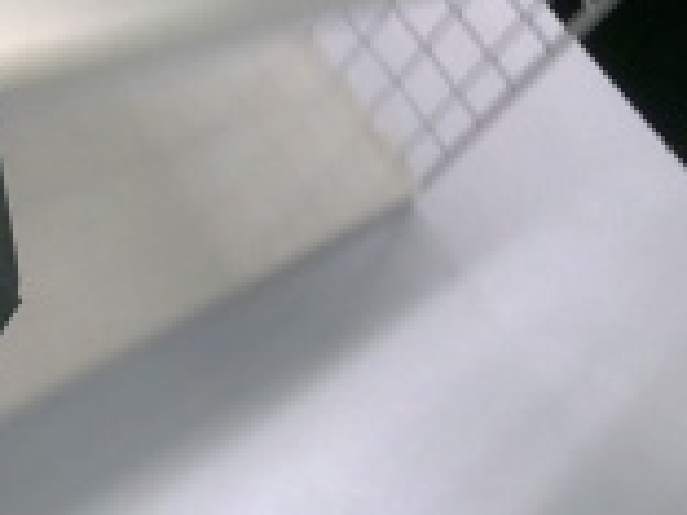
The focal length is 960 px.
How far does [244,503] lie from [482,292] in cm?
16.5

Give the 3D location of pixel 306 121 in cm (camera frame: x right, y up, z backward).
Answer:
(-1.8, 6.3, -43.8)

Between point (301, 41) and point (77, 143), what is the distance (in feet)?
0.46

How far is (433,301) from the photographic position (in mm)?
439

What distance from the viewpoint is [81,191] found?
0.36 m

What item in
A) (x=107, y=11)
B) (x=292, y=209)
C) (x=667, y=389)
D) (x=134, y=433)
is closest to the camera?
(x=107, y=11)

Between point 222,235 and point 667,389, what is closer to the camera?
point 222,235

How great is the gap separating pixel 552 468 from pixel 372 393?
0.299 feet

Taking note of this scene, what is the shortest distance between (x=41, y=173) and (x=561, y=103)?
1.082 ft

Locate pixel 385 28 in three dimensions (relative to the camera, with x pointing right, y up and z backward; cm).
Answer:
(2.3, 12.7, -52.1)

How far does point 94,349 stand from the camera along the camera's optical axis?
1.093 ft

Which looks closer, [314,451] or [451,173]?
[314,451]

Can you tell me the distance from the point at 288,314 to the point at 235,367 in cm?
3.6

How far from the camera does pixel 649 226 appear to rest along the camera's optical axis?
1.805 feet

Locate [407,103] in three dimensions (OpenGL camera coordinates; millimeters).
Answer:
(33, 81, -498)

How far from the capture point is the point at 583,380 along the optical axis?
46.1 cm

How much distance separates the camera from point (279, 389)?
376mm

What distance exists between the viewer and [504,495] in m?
0.41

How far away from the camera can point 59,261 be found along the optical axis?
1.120 feet

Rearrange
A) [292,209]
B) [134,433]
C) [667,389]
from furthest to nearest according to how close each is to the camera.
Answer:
1. [667,389]
2. [292,209]
3. [134,433]

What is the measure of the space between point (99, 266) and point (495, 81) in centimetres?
28.4

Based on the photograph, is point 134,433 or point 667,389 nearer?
point 134,433

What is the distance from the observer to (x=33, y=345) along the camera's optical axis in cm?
32.3
